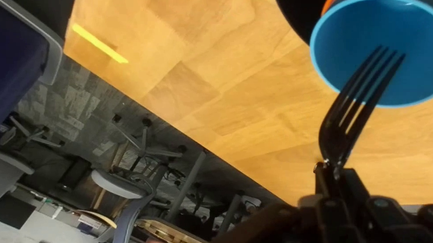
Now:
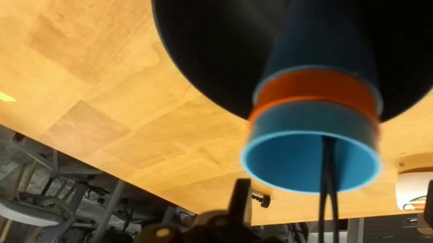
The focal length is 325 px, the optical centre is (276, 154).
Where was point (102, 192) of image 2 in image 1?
[178, 175]
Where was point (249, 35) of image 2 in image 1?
out of view
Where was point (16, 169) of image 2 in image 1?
[111, 148]
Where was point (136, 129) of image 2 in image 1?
[224, 91]
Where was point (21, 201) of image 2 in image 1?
[114, 173]
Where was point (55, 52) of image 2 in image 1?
[166, 12]
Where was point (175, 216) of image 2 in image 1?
[241, 205]
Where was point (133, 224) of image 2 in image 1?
[202, 208]
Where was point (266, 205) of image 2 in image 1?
hidden
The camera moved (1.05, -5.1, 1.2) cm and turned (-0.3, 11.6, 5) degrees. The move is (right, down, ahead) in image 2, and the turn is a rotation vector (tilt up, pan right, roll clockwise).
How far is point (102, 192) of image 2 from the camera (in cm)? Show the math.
Match in image 1: (178, 175)
Lens distortion: small
With the camera's turn undone = (178, 175) rotated by (0.3, -11.6, -5) degrees = (103, 187)
Disparity in y = 187 - 192 = -5 px, too small to triangulate
Depth by eye ≈ 335.5 cm
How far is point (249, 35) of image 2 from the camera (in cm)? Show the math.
Match in image 1: out of view, so can't triangulate
Depth by eye ≈ 25.4 cm
